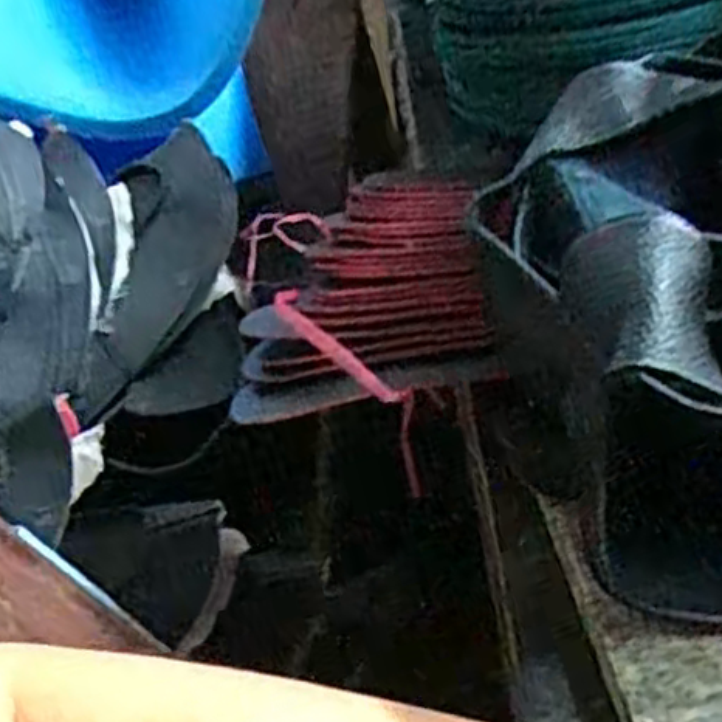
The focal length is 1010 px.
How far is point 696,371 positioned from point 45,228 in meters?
0.608

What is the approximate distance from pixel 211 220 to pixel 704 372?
636 mm

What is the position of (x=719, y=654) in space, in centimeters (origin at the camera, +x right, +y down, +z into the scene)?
(12.5, 10.2, 33.4)

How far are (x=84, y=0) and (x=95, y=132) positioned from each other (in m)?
0.732

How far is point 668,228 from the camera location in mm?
284

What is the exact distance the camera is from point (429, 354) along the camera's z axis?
447 millimetres

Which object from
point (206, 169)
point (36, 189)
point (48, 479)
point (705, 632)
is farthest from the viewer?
point (206, 169)

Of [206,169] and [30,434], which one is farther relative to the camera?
[206,169]

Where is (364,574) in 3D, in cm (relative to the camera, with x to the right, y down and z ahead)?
(0.2, 13.0, 61.1)

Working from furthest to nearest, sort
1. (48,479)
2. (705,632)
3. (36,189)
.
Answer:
(36,189) → (48,479) → (705,632)

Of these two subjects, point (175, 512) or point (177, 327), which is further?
point (177, 327)

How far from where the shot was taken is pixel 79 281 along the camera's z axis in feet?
2.581

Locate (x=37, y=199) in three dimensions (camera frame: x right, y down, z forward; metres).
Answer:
(-0.226, -0.112, 0.769)

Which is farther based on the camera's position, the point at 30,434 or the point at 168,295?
the point at 168,295

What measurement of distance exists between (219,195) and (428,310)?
0.431 metres

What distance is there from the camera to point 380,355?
46.3cm

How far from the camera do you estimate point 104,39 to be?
5.329ft

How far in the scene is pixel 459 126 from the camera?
562mm

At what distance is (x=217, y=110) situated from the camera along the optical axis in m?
0.877

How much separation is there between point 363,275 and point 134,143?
46.4cm

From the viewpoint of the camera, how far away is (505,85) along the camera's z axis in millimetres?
543

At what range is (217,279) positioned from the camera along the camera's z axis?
2.727ft

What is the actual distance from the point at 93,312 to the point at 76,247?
0.158 ft
